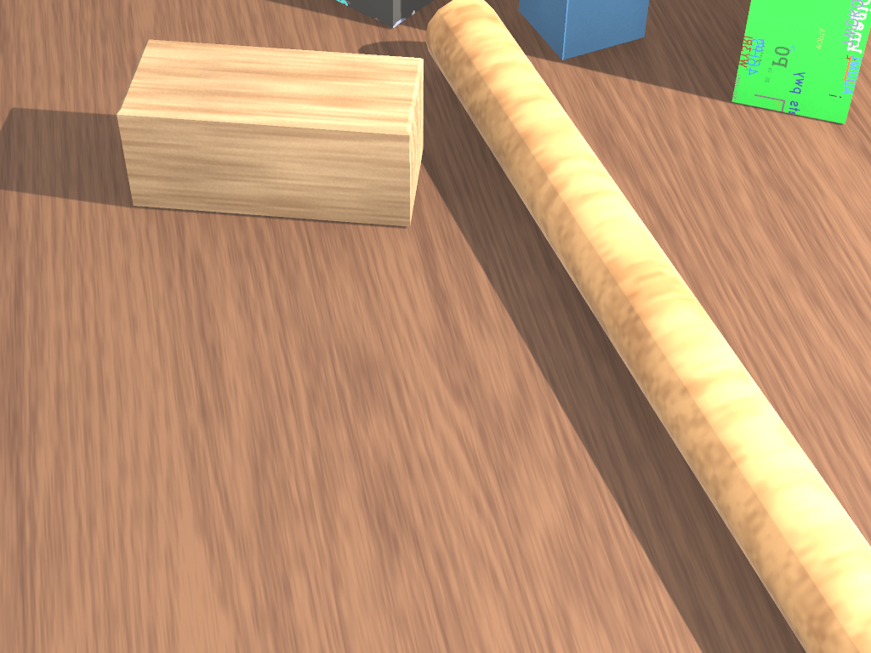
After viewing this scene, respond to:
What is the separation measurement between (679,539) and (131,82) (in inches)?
7.91

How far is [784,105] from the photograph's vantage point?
0.472 metres

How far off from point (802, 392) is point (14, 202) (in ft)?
0.770

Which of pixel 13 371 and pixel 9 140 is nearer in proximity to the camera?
pixel 13 371

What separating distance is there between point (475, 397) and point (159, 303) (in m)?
0.094

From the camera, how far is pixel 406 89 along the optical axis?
42.3 centimetres

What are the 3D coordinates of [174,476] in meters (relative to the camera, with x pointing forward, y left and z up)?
(0.371, 0.065, -0.038)

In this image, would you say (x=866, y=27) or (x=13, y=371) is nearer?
(x=13, y=371)

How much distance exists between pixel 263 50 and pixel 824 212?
173 millimetres

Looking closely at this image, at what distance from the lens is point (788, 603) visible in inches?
12.96

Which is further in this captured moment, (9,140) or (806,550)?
(9,140)

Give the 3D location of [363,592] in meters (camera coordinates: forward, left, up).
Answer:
(0.348, 0.017, -0.062)

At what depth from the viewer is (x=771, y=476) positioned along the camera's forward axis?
1.118ft

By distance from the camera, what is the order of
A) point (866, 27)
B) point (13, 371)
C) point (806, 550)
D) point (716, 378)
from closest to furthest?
point (806, 550) < point (716, 378) < point (13, 371) < point (866, 27)

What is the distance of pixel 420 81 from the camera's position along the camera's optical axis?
1.414ft

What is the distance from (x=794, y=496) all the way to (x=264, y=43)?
0.828ft

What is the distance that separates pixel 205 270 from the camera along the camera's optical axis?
42.2 cm

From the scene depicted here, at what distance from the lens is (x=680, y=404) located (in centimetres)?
36.3

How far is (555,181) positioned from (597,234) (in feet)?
0.080

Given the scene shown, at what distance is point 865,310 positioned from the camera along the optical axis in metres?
0.414

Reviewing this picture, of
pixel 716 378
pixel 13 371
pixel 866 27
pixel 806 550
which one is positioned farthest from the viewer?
pixel 866 27

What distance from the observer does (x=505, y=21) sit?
509 mm

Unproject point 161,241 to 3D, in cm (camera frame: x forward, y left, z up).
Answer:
(43.1, 8.0, 2.5)
